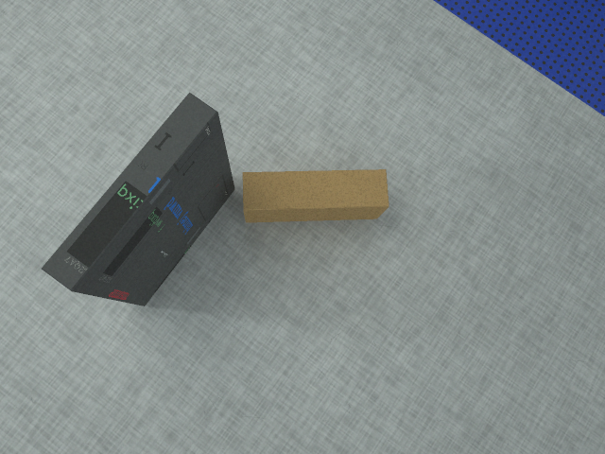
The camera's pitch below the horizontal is 77°.
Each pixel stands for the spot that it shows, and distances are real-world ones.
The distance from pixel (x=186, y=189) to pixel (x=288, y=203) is 111 millimeters.
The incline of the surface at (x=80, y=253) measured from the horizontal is 0°.
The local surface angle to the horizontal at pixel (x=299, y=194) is 0°.
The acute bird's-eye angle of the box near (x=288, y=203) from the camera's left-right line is 3°.
